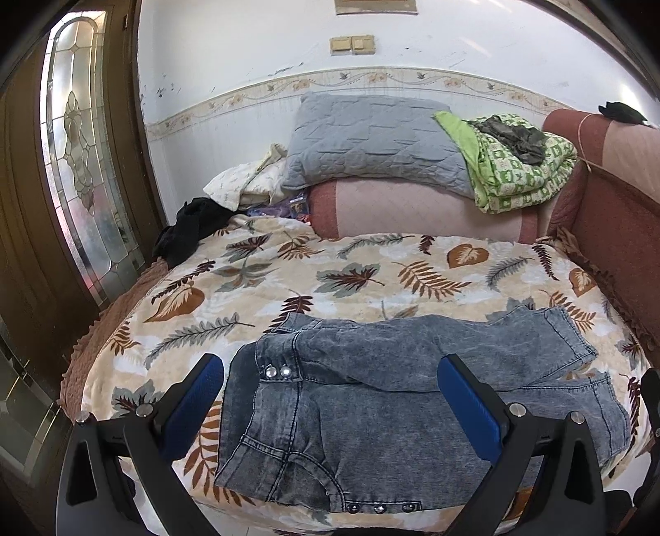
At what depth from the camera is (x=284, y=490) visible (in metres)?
0.213

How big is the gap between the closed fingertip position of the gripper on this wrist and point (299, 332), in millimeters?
229

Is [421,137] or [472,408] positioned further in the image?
[421,137]

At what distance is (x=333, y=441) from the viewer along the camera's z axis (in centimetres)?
24.4

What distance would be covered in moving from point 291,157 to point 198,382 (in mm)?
764

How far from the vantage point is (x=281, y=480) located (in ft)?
0.730

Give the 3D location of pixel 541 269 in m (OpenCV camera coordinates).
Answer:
(0.592, -0.042, 0.517)

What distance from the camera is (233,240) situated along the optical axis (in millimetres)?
757

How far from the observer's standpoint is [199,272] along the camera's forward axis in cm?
62.8

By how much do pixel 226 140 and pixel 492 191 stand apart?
1.059 metres

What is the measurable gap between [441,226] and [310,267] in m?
0.420

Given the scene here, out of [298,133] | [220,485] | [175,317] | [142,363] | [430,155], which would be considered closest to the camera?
[220,485]

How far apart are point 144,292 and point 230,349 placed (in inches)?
15.39

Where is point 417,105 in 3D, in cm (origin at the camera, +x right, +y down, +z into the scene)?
(30.5, -61.2, 66.8)

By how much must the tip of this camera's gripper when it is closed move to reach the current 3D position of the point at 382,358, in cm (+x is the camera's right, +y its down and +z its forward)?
(7.0, 6.2, 18.1)

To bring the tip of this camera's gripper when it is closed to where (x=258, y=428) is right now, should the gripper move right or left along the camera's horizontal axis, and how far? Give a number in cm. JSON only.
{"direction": "left", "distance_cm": 8.9}

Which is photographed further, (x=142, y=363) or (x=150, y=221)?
(x=150, y=221)

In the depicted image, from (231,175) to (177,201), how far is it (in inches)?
23.54

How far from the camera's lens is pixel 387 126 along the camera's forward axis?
65.7 cm

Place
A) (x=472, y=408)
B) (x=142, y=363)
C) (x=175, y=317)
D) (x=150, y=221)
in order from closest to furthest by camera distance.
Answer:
(x=472, y=408)
(x=142, y=363)
(x=175, y=317)
(x=150, y=221)

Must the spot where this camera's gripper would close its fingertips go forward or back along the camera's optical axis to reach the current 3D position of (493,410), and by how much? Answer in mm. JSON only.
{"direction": "back", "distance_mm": 66}

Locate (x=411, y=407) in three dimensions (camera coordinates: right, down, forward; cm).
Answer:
(10.6, 15.8, 28.4)

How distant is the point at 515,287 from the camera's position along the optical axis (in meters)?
0.472

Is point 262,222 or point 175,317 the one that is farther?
point 262,222

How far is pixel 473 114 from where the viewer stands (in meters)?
0.701

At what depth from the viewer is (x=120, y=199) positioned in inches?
32.27

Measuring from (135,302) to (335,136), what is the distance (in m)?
0.748
